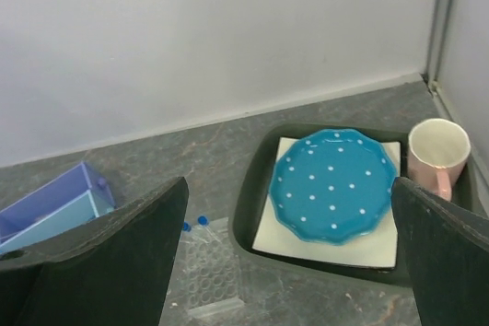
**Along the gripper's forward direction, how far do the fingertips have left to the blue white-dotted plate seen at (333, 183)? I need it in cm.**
22.7

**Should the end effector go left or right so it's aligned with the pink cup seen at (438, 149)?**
right

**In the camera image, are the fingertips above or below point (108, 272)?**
Above

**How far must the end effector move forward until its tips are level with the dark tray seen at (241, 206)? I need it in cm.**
20.3

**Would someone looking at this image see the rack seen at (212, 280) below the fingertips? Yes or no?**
Yes

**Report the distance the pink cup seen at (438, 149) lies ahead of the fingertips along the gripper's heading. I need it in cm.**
23.4

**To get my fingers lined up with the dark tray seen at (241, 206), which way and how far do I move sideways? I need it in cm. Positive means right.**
-7.8

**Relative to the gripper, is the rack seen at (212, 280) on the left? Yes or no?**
Yes

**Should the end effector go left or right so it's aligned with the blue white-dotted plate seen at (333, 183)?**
right

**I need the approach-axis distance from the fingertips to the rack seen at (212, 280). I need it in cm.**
9.9

